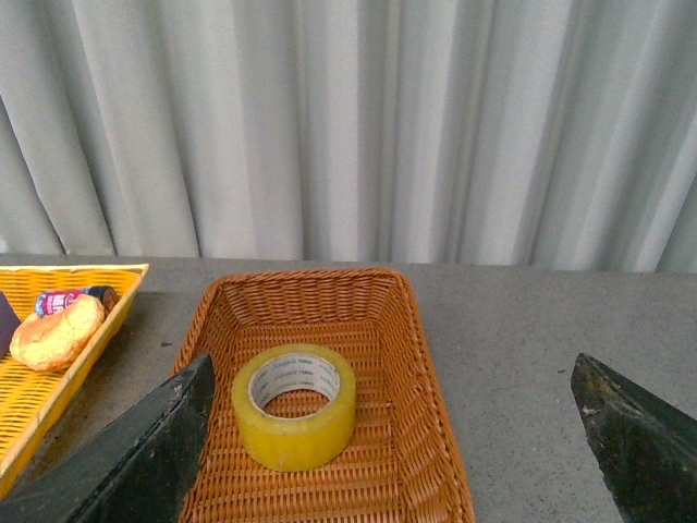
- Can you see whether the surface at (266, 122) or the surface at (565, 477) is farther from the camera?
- Looks like the surface at (266, 122).
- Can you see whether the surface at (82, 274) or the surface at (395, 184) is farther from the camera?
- Looks like the surface at (395, 184).
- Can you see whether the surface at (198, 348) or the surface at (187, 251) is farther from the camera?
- Looks like the surface at (187, 251).
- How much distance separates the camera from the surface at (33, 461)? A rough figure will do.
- 16 inches, roughly.
